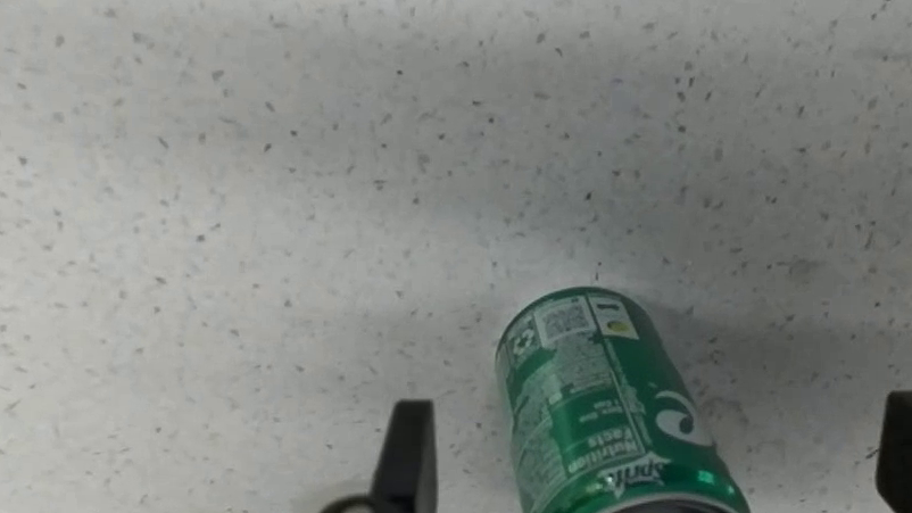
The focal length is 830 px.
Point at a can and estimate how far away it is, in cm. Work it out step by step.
Pixel: (613, 422)
Opposite edges: (514, 473), (710, 436)
Size in pixels = sqrt((710 - 514)^2 + (473 - 436)^2) = 199 px
Physical size ≈ 5.3 cm
Depth = focal length * physical size / size in pixels = 830 * 5.3 / 199 = 22.1 cm
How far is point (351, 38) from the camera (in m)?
0.23
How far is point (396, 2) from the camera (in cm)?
22.4
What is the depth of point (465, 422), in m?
0.30
